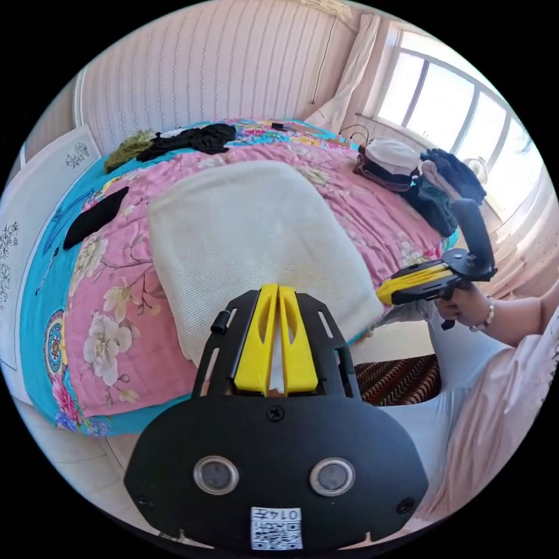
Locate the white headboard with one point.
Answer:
(34, 233)

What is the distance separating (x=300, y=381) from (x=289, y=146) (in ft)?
3.04

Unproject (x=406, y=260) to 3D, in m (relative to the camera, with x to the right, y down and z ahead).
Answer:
(0.352, -0.069, 0.382)

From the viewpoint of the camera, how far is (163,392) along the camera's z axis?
176 mm

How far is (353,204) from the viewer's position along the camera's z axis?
44.8cm

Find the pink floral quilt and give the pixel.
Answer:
[111,280]

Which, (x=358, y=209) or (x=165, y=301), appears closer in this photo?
(x=165, y=301)

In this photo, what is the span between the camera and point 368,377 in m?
0.54

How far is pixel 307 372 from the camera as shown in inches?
2.53

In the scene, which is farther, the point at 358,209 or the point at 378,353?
the point at 378,353

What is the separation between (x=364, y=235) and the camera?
381mm

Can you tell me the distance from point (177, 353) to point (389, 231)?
581 millimetres

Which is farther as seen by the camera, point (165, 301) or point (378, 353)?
point (378, 353)

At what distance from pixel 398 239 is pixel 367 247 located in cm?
15.4

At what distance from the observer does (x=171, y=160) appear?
1.598 ft

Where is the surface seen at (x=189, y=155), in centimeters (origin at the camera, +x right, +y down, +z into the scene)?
(-39.7, -55.1, 49.8)

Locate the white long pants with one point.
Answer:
(250, 233)

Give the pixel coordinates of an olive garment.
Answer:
(128,149)

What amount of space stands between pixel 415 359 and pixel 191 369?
61.3cm

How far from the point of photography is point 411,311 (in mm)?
508

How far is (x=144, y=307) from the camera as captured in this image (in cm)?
21.2
